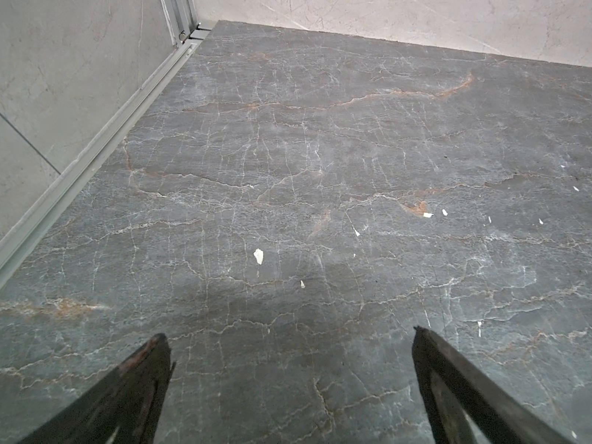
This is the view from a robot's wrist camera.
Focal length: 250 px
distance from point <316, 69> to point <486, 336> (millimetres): 286
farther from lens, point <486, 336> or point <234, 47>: point <234, 47>
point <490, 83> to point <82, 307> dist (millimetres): 432
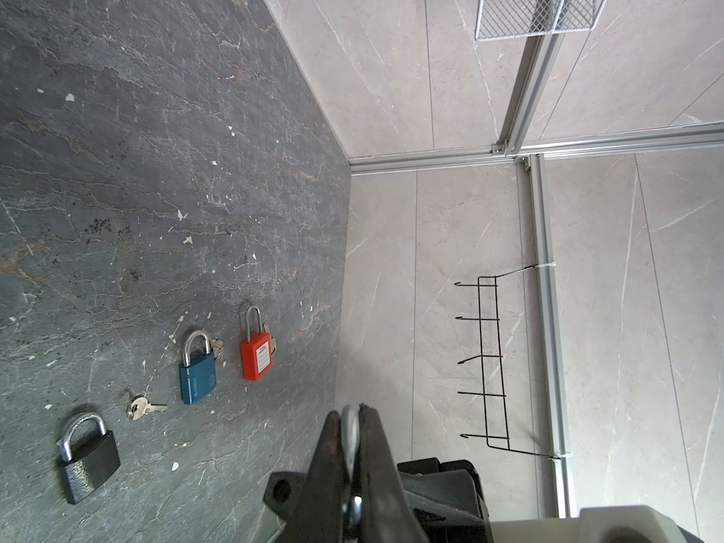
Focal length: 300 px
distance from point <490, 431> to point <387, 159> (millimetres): 673
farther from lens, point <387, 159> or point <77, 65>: point <387, 159>
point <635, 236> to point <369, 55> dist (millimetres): 679
